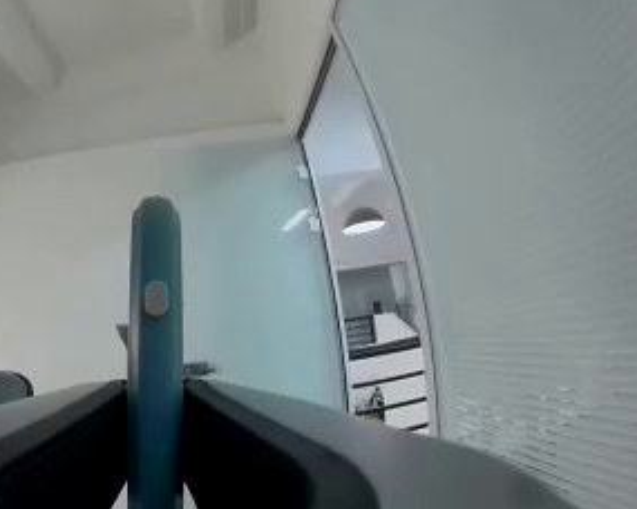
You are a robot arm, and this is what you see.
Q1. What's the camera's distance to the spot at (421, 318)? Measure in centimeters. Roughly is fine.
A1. 116

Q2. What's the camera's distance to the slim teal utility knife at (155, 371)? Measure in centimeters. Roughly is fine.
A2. 9

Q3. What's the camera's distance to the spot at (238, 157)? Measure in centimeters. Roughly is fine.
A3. 210

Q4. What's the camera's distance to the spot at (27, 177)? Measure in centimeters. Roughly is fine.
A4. 168

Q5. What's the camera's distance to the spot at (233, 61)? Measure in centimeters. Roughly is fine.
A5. 242

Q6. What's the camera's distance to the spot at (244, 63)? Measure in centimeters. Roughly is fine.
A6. 244

